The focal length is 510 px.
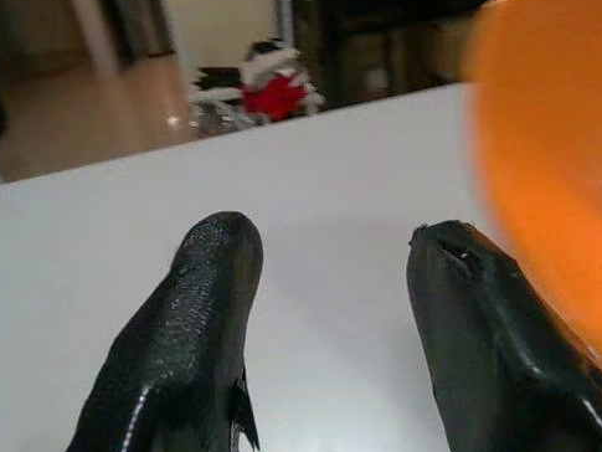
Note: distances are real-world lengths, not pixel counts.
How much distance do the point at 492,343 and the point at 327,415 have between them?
6.69 inches

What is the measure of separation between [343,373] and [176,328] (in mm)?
187

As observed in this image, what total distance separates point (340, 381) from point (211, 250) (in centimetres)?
17.3

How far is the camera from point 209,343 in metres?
0.063

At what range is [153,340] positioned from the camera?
0.062 metres

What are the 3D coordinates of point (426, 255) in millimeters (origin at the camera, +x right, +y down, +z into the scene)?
(23, 5, 92)

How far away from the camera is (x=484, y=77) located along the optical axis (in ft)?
0.694

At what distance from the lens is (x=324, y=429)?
21.7 cm

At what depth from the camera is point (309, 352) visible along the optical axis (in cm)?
25.0

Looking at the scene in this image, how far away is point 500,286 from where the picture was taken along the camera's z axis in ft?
0.232

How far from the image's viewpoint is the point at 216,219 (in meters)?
0.088

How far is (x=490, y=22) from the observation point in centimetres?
21.0

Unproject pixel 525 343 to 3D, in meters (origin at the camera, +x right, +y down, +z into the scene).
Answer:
(0.028, 0.015, 0.064)

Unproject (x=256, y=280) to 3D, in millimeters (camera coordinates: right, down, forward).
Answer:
(-8, 10, 93)

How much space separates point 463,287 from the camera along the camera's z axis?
0.075 m
